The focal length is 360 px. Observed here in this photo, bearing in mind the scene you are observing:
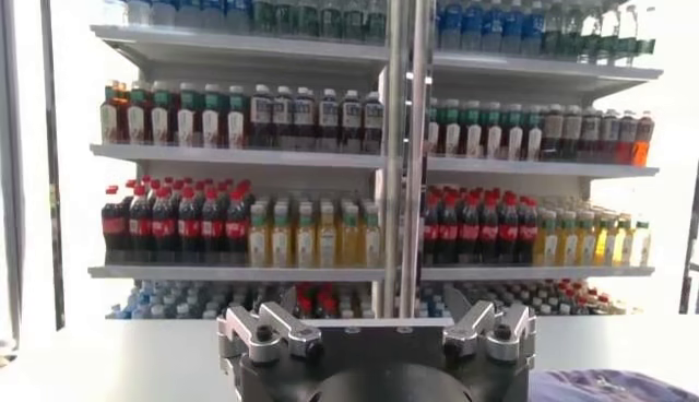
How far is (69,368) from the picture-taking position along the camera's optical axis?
0.446 meters

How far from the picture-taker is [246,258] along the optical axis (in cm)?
113.7

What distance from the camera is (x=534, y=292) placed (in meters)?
1.399

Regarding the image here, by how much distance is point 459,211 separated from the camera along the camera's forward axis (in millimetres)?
1224

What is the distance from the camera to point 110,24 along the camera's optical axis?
3.518 feet

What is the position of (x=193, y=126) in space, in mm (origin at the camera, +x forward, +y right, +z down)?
(1103, -478, -247)

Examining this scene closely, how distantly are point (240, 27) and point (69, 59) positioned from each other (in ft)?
3.287

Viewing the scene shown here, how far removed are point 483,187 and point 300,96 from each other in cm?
87.7

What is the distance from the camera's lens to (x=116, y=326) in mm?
555

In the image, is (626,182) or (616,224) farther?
(626,182)

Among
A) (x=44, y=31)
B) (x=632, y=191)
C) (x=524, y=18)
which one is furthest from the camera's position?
(x=632, y=191)

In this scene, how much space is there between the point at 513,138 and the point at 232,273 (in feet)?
3.355

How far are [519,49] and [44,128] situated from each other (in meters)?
2.025

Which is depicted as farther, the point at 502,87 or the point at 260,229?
the point at 502,87

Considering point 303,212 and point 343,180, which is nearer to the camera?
point 303,212

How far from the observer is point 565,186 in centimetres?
161.0

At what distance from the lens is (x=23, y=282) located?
169.5cm

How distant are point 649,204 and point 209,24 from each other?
170.7 centimetres

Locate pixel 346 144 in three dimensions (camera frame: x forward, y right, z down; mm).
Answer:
(1178, -9, -202)

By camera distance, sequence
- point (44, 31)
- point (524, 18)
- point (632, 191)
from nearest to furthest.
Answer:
point (44, 31) < point (524, 18) < point (632, 191)

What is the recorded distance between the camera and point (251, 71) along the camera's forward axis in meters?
1.357

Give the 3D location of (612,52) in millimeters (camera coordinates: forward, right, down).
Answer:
(1265, 931, -544)

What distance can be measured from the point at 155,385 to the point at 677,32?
233.2 cm
